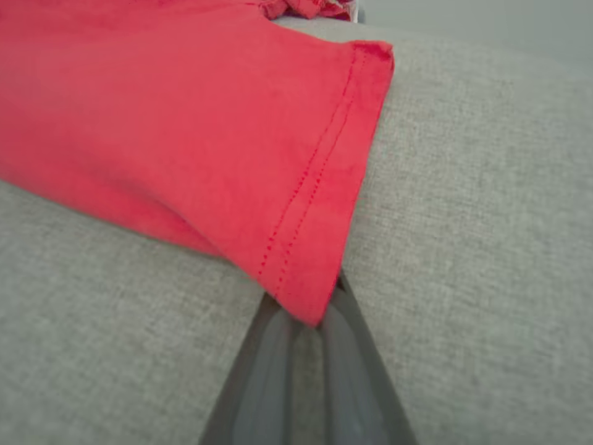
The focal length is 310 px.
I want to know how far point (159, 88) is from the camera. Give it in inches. 5.6
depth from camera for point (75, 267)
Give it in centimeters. 10.0
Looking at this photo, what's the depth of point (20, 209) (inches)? 4.5
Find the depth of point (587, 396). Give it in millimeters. 86
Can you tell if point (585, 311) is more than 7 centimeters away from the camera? Yep.
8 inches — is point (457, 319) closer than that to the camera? Yep.
